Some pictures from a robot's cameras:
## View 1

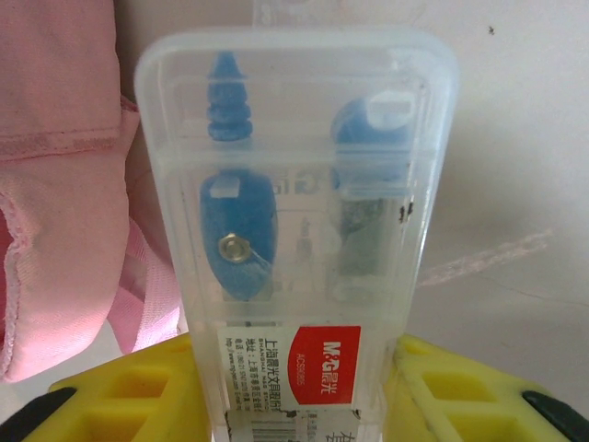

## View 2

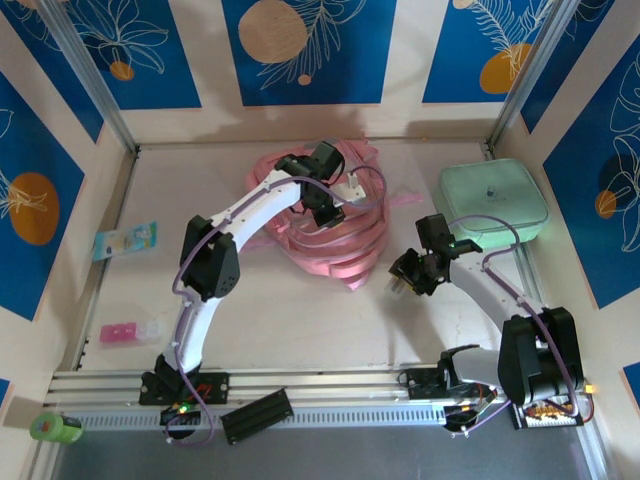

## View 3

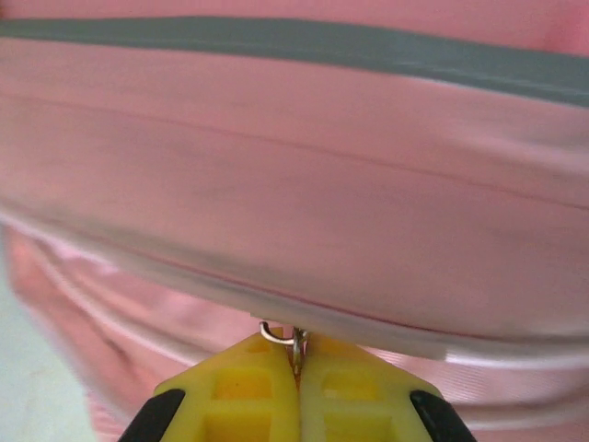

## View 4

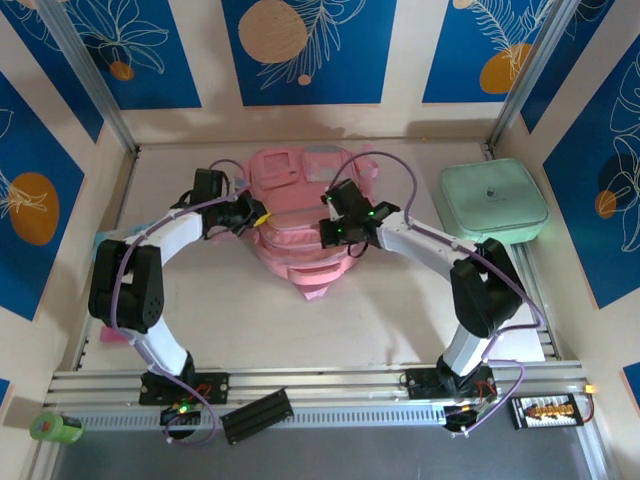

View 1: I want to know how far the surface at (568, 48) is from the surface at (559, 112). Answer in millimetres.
Best guess: 15 millimeters.
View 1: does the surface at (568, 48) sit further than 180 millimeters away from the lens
No
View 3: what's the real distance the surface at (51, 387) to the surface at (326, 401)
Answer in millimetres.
Around 259 millimeters.
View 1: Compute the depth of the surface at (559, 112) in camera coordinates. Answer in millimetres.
92 millimeters or so.
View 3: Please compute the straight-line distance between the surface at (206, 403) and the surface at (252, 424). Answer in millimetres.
It comes to 8 millimeters.
